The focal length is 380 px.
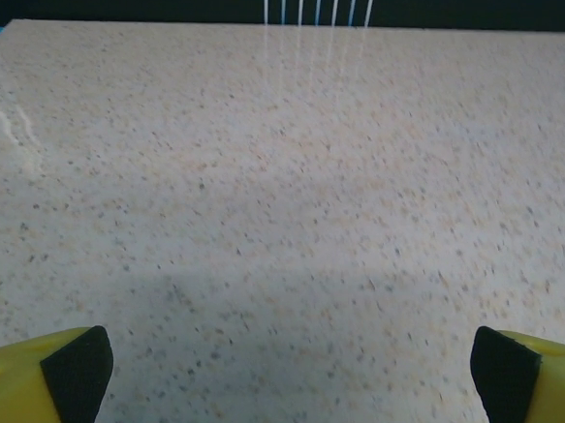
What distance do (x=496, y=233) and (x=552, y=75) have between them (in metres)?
0.23

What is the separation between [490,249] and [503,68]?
0.779 ft

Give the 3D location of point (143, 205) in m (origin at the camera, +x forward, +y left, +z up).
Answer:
(0.231, 0.085, 0.004)

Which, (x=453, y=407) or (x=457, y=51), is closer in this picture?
(x=453, y=407)

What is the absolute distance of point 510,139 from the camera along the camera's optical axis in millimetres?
288

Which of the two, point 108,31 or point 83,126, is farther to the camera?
point 108,31

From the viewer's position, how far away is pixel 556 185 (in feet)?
0.84

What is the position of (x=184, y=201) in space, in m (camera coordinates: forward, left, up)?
(0.234, 0.061, 0.006)

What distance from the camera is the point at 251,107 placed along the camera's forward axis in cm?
30.3

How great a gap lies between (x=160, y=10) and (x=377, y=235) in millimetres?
347

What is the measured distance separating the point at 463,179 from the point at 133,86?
0.888 feet

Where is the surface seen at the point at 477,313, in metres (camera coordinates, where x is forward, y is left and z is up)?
(0.191, -0.100, -0.052)

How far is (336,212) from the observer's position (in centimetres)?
23.3

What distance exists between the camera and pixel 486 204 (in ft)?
0.79

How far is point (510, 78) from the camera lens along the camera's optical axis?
35.0cm

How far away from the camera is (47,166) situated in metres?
0.25

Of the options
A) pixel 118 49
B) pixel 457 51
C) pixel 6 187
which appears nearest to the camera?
pixel 6 187

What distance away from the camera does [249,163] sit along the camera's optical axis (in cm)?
26.0

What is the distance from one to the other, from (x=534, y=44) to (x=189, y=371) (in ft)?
1.53

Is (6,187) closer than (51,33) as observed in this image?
Yes

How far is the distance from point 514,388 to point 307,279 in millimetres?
127

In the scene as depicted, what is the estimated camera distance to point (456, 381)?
0.553 ft

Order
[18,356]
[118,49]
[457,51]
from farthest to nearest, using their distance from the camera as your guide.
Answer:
[457,51]
[118,49]
[18,356]
